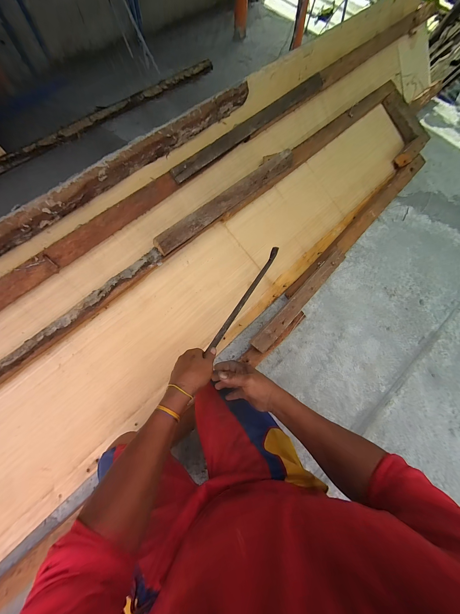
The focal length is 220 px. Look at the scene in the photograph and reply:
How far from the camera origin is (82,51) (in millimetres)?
1475

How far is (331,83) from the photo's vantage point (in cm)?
104.5

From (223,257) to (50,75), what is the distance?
186.6 centimetres

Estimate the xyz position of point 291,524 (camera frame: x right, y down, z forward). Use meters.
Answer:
(0.069, 0.243, 0.246)

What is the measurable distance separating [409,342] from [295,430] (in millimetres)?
736

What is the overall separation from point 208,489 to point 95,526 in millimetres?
256

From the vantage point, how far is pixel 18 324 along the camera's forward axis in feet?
2.087

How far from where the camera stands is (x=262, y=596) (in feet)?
0.635

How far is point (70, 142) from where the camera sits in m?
1.202

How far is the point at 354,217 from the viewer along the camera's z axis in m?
1.027

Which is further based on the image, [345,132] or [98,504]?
[345,132]

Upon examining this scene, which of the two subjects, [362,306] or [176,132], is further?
[362,306]

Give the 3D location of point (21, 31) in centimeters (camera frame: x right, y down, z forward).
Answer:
(-118.2, -156.2, 125.1)

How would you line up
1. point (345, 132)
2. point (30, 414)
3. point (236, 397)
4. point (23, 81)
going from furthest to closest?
point (23, 81) → point (345, 132) → point (30, 414) → point (236, 397)

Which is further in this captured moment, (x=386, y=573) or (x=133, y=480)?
(x=133, y=480)

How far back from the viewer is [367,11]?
3.586 ft

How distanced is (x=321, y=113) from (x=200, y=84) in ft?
3.392

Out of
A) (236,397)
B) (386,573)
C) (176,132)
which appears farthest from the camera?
(176,132)

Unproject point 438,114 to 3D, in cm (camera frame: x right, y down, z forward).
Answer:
(156.9, -144.5, 165.8)

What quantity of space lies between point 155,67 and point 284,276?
1.743m

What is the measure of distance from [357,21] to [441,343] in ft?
5.125

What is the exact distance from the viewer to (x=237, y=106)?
2.671ft

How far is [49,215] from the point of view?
58.9cm
